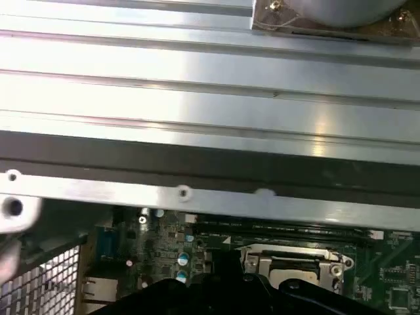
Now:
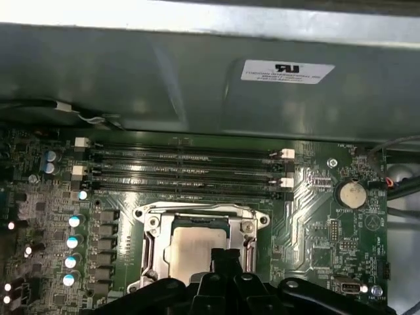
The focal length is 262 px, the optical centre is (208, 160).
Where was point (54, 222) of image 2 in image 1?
[160, 258]
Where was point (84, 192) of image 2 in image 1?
[190, 236]
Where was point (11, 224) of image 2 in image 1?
[129, 262]
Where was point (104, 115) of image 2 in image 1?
hidden
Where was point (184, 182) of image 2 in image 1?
[278, 227]
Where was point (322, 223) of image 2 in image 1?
[402, 267]
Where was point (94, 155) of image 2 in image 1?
hidden
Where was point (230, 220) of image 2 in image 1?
[320, 264]
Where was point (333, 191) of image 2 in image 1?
[412, 239]
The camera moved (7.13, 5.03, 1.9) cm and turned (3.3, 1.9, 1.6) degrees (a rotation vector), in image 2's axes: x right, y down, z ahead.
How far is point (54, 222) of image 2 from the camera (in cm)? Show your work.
Match in image 1: (160, 258)
Lens distortion: small
Without the rotation = (160, 258) rotated by (-3.3, -1.9, -1.6) degrees = (153, 278)
Shift in x = 153 - 54 = 99 px
Pixels from centre = 153 - 208 = -55 px
Depth = (focal length * move right - pixels from centre * move ahead) / shift = (262 * 7.13 - (-55) * 1.9) / 99 = (1868.06 - (-104.5)) / 99 = 1972.56 / 99 = 19.9 cm
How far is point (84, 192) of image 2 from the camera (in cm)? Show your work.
Match in image 1: (190, 236)
Lens distortion: small
Without the rotation = (190, 236) rotated by (-3.3, -1.9, -1.6) degrees = (183, 254)
Shift in x = 183 - 84 = 99 px
Pixels from centre = 183 - 208 = -25 px
Depth = (focal length * move right - pixels from centre * move ahead) / shift = (262 * 7.13 - (-25) * 1.9) / 99 = (1868.06 - (-47.5)) / 99 = 1915.56 / 99 = 19.3 cm
